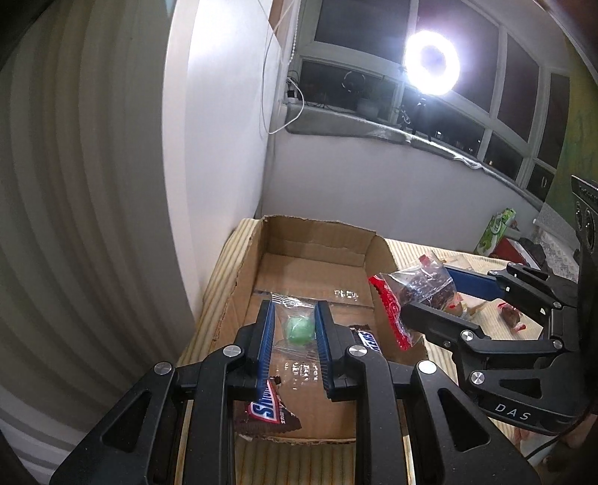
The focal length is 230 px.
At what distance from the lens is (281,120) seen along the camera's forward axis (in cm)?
66.5

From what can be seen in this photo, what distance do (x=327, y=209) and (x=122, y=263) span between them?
77.0 centimetres

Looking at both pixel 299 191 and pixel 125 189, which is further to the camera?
pixel 299 191

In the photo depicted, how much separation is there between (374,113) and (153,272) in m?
1.41

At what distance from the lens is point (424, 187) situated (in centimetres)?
77.9

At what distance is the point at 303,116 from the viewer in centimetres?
65.6

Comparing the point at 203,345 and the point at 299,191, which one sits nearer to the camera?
the point at 203,345

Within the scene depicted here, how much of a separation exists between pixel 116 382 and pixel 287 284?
31.2 centimetres

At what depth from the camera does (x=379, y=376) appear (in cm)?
6.2

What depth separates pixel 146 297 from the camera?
7.81 inches

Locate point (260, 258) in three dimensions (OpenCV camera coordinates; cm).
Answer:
(-4.4, 1.3, 31.0)

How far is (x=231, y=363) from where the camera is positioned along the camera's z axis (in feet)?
0.23

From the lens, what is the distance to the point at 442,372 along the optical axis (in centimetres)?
5.9

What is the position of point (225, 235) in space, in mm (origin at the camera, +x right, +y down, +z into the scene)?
(-107, -22, 350)

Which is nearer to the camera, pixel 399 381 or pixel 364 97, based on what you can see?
pixel 399 381

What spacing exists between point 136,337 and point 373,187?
83.3 centimetres

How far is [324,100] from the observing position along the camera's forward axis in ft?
4.07

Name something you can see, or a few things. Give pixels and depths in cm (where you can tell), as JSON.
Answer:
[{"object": "shallow cardboard box", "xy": [321, 239], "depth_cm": 32.3}, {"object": "green candy", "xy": [298, 329], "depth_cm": 11.7}, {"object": "green box", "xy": [495, 231]}]
